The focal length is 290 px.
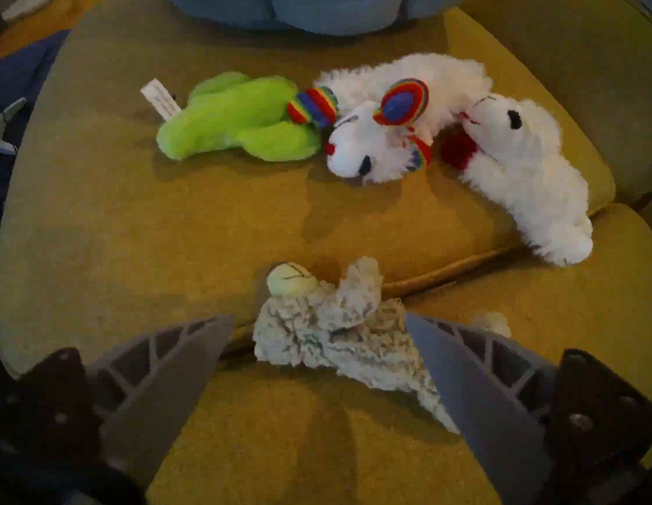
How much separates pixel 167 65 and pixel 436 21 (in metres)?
0.34

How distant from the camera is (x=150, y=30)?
0.25m

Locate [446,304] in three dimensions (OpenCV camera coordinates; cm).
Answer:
(8.8, 3.8, 20.4)

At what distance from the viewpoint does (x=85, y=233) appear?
16.7cm

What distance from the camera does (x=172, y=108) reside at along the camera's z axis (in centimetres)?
17.3

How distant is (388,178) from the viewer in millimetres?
192

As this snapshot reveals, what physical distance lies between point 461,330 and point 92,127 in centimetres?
28.1

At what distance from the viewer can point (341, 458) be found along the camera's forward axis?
0.453ft

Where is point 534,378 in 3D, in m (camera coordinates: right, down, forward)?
(0.053, 0.032, 0.065)

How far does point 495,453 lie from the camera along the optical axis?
0.213 feet

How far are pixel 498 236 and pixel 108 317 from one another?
30.6 centimetres

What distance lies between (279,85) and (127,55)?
18.6 centimetres

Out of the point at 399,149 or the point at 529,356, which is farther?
the point at 399,149

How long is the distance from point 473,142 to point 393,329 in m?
0.16

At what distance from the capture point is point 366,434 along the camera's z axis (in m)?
0.14

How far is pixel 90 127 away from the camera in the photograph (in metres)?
0.19

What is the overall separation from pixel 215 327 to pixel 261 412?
0.260ft

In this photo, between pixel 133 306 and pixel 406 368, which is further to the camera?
pixel 133 306

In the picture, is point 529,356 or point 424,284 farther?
point 424,284

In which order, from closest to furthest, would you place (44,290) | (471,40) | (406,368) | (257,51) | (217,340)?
(217,340), (406,368), (44,290), (257,51), (471,40)

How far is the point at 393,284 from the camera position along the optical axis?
21.6cm

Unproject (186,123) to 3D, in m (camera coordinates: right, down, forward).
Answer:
(-0.088, -0.081, 0.166)

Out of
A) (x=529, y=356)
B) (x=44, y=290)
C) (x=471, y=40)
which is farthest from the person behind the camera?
(x=471, y=40)
